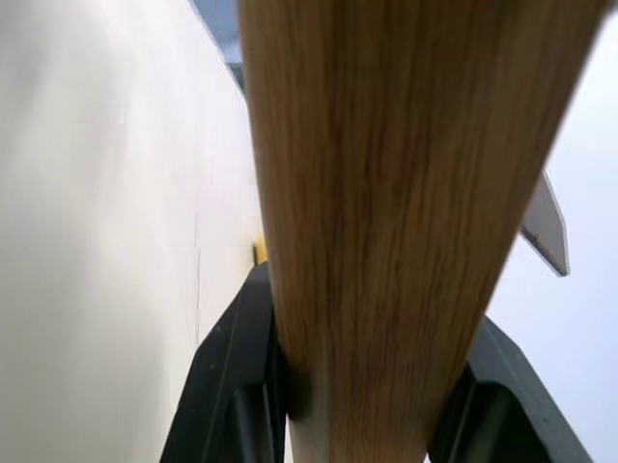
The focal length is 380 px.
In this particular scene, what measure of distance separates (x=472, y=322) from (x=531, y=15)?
0.04 metres

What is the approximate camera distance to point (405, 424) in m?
0.06

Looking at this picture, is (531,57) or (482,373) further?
(482,373)

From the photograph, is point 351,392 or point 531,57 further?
point 351,392

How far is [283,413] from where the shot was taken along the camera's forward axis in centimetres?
6.7

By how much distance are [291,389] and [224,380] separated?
14 millimetres

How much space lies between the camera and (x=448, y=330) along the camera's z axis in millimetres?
54

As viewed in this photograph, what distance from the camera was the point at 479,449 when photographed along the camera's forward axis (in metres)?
0.06

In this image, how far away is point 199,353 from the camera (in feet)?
0.21

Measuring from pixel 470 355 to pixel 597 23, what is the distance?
0.155 ft

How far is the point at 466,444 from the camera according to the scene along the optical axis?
0.06 meters

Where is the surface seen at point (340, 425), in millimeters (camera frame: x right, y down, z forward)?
(6, 33, 64)

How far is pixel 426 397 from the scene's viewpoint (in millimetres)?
60

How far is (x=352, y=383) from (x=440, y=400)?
1.6 centimetres

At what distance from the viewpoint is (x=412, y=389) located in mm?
59

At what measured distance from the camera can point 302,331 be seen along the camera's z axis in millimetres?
56

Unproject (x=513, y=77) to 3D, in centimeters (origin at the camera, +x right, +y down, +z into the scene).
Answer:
(2.1, -1.5, 3.8)

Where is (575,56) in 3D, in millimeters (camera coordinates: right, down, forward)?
(27, -18, 38)

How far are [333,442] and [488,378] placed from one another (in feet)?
0.10
